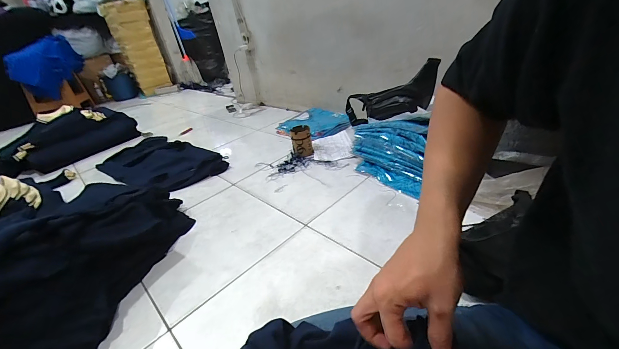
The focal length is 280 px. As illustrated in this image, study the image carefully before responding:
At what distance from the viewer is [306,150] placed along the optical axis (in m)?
1.140

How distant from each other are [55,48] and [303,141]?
2149 millimetres

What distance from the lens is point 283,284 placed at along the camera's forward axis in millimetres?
644

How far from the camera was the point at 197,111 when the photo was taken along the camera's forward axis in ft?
6.631

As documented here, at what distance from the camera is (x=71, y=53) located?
215.8 centimetres

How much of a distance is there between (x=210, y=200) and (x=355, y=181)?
0.507 metres

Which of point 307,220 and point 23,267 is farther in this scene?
point 307,220

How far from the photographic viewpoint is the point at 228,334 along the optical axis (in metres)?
0.556

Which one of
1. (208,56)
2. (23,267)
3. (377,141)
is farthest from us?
(208,56)

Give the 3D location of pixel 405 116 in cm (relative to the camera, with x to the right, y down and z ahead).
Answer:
(30.7, -18.5, 90.4)

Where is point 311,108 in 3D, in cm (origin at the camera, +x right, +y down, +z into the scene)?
(1.1, -35.1, 151.7)

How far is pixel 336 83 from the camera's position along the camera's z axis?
138.0 cm

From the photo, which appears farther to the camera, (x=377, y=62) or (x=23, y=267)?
(x=377, y=62)

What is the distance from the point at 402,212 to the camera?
2.551 ft

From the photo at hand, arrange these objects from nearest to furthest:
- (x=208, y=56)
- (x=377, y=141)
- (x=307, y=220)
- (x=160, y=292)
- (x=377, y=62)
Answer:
(x=160, y=292)
(x=307, y=220)
(x=377, y=141)
(x=377, y=62)
(x=208, y=56)

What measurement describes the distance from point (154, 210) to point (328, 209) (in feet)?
1.608

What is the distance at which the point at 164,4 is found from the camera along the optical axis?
2.318 metres

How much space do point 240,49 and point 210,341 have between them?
156.8 centimetres

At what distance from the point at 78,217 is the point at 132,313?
239 millimetres

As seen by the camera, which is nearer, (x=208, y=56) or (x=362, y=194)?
(x=362, y=194)

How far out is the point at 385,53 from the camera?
4.067ft

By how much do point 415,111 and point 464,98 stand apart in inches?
23.20

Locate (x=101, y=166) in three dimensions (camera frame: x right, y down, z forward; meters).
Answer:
(-0.968, -0.039, 1.322)
